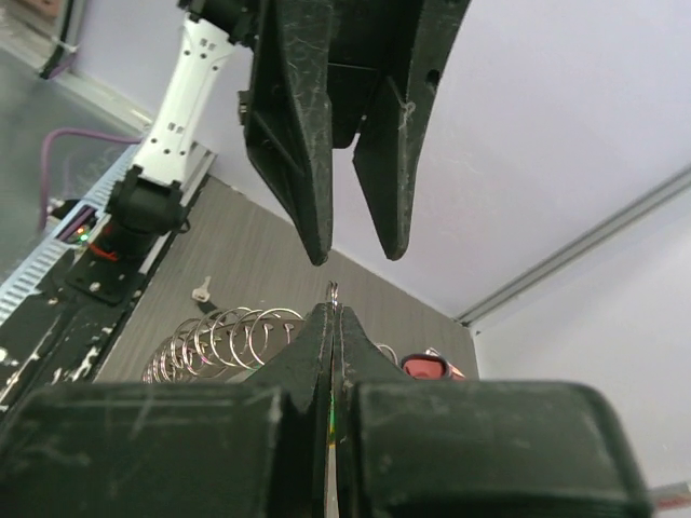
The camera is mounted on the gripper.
1. Which is the more distant of point x=63, y=108 and point x=190, y=435?
point x=63, y=108
2. What depth does the camera see point x=489, y=356 at? In inches, please. Leave out the unit.
38.8
3. camera to point x=99, y=323 distance pls
In inches, please. Leave out the unit.
20.7
4. camera to point x=377, y=92 distance pls
In inches, please. Leave out the unit.
8.0
5. What's the depth of point x=505, y=253 in this frame? In inches, please. Leave out the unit.
37.3
6. How far off is point x=247, y=296 from whoever took this picture? In inches, please. Leave out the unit.
27.3
